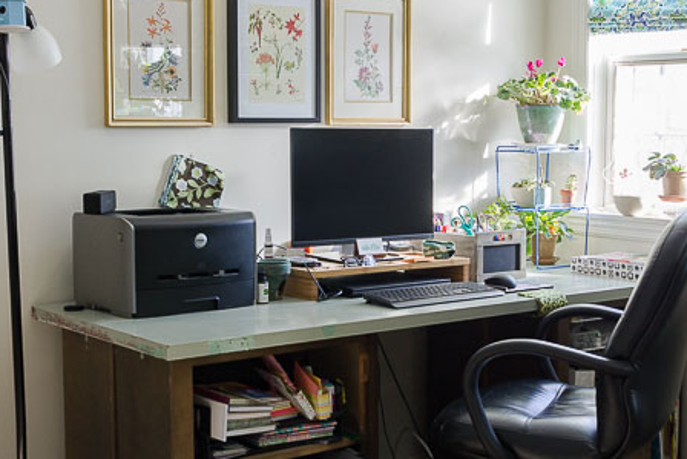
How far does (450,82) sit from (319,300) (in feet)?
3.77

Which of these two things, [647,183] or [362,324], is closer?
[362,324]

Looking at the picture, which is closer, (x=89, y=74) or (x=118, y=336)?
(x=118, y=336)

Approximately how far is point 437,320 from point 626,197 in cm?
127

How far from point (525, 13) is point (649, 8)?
504 mm

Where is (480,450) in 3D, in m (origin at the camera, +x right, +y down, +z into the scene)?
(0.34, 0.54, 2.66)

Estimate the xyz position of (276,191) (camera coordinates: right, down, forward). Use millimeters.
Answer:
(-212, -123, 3508)

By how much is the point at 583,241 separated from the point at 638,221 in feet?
0.91

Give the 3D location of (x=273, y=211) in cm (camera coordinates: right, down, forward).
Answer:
(-22, -6, 350)

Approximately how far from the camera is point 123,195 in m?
3.23

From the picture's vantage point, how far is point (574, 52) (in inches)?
161

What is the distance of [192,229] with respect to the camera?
2882mm

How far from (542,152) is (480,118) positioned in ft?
0.85

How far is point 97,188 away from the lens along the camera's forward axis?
3184 mm

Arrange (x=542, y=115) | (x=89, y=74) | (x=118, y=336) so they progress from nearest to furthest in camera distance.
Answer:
1. (x=118, y=336)
2. (x=89, y=74)
3. (x=542, y=115)

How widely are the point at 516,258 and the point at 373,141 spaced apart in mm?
631

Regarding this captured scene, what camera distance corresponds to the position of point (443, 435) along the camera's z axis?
2.75m

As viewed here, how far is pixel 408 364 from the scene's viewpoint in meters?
3.87

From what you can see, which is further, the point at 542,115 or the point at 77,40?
the point at 542,115

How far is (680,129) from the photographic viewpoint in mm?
3838

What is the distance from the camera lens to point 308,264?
323 centimetres

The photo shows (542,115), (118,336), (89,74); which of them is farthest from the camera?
(542,115)

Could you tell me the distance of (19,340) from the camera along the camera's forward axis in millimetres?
2873
